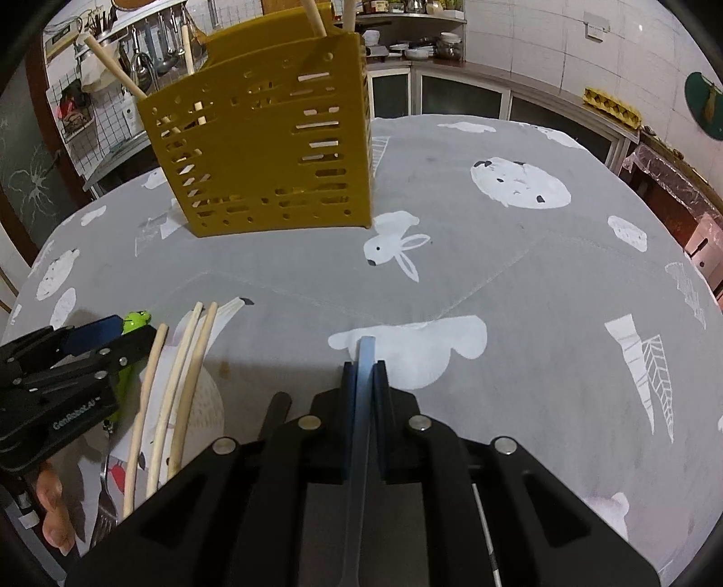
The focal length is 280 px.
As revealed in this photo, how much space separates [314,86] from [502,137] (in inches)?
11.10

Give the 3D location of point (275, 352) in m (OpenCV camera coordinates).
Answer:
(-0.045, 0.029, 0.137)

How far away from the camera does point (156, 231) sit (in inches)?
8.65

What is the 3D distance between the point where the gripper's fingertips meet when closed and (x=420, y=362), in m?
0.027

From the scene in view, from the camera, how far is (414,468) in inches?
2.45

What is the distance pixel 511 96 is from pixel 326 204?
116.9cm

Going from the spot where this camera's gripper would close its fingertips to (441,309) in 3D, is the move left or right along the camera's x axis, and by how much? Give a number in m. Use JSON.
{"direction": "right", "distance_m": 0.041}

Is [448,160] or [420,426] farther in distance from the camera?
[448,160]

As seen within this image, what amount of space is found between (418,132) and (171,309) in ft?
1.031

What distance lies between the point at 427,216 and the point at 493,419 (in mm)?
142

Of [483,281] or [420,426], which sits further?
[483,281]

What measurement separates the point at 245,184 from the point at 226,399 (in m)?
0.138

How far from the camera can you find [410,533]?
8.1 cm

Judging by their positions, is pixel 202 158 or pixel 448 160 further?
pixel 448 160

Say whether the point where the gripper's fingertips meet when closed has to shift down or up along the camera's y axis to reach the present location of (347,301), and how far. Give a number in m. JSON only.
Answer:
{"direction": "up", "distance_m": 0.034}

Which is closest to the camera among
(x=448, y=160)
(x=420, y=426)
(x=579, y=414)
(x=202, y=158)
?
(x=420, y=426)

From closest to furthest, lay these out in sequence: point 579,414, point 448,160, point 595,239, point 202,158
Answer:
1. point 579,414
2. point 202,158
3. point 595,239
4. point 448,160

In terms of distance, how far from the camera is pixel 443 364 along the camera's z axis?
12.8 cm

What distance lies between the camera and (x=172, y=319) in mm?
155

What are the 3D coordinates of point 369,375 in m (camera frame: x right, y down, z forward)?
(0.003, 0.034, 0.119)

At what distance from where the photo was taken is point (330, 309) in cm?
15.1

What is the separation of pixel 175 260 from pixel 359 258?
0.503 ft

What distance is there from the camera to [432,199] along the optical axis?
0.205 m

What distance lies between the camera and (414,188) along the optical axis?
0.708 feet

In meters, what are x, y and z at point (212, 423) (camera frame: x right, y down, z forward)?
(-0.075, 0.063, 0.114)

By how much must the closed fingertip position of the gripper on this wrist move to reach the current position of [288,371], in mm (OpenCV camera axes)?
(-37, 0, 2)

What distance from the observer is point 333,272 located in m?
0.167
